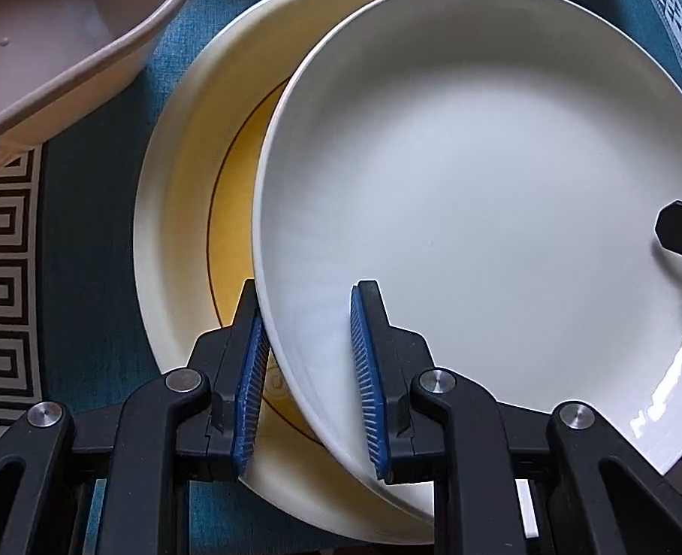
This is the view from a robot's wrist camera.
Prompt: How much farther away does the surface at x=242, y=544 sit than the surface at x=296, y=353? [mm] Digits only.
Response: 30

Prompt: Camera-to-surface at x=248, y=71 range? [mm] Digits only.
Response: 128

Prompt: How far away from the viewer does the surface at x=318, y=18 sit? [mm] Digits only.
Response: 135

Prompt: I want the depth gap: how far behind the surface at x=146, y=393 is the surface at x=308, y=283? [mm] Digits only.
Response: 44

